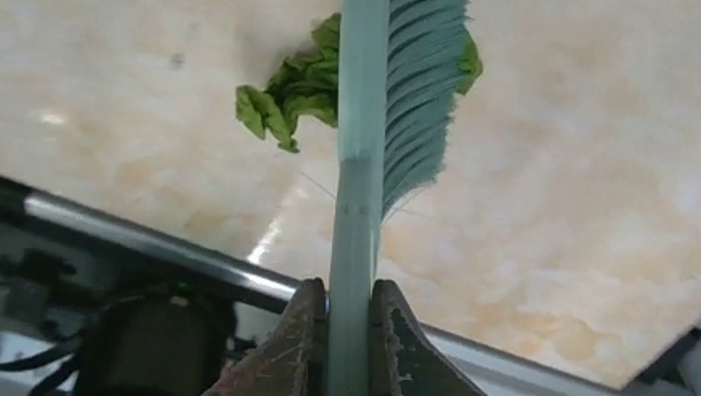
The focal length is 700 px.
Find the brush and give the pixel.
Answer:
[423,20]

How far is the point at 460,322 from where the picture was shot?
1.166 feet

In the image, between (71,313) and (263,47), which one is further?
(71,313)

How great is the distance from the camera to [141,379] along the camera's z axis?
0.972ft

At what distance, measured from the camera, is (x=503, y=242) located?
322 mm

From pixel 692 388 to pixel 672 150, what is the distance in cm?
19.6

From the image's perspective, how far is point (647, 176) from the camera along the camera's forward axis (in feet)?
0.977

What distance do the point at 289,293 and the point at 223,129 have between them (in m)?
0.095

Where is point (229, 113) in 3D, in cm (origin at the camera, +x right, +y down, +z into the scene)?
(-4.8, -3.4, 28.2)

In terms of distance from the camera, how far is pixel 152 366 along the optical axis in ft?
0.990

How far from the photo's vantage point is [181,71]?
0.271m

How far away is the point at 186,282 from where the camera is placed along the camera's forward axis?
33.2 cm

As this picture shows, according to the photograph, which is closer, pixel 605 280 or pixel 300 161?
pixel 300 161

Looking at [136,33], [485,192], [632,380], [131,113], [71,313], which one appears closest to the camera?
[136,33]

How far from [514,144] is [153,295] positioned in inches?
6.98

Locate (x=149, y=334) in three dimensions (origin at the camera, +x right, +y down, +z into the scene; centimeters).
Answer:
(-8.9, 6.1, 31.2)

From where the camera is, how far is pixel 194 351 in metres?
0.317

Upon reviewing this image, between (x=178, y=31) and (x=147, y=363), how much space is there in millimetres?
141
